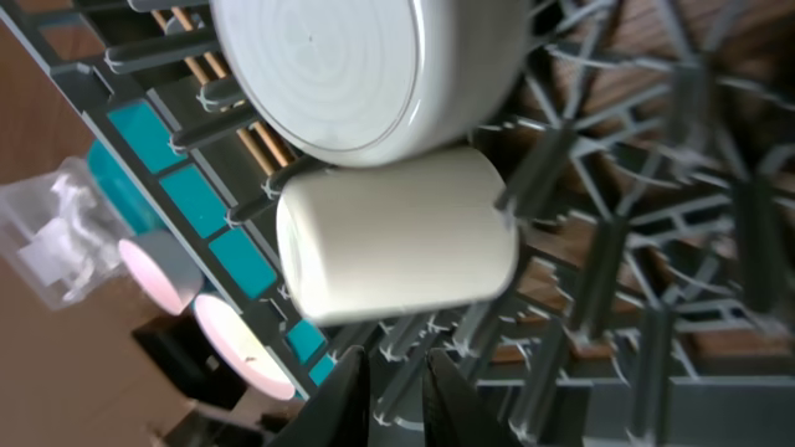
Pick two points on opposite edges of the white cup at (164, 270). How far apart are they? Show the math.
Real span: about 10.2 cm
Endpoints: (137, 236), (189, 301)
Span in pixels = sqrt((189 - 137)^2 + (301 - 236)^2) = 83 px
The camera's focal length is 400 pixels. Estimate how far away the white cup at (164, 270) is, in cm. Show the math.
Distance from the camera = focal length * real span / span in pixels = 400 * 10.2 / 83 = 49.2 cm
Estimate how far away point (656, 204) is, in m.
0.18
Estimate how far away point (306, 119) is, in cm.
14.8
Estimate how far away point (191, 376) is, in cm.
81.2
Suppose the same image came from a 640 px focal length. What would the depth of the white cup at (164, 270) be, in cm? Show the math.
Distance from the camera = focal length * real span / span in pixels = 640 * 10.2 / 83 = 78.7 cm
